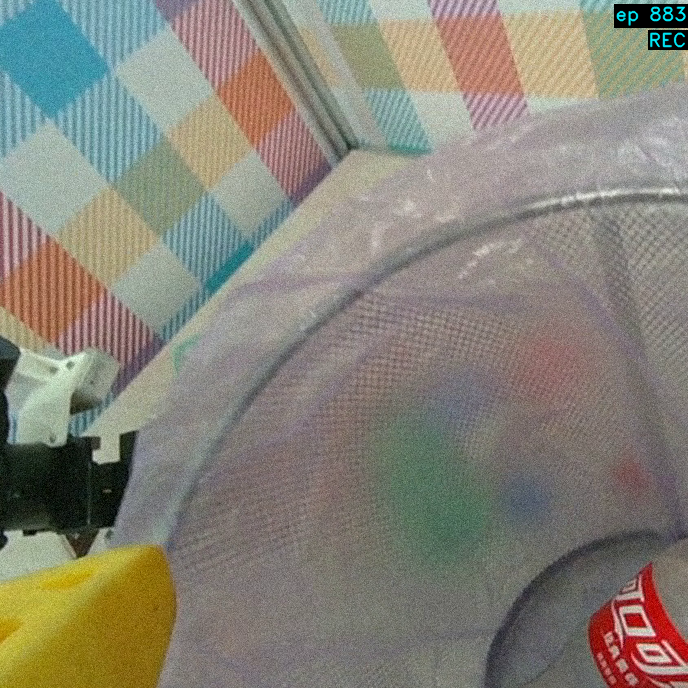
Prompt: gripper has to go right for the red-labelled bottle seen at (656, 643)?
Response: yes

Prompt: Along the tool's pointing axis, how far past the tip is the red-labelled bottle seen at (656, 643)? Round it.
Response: Roughly 12 centimeters.

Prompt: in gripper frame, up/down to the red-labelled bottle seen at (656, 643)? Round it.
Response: Looks like 16 centimeters down.

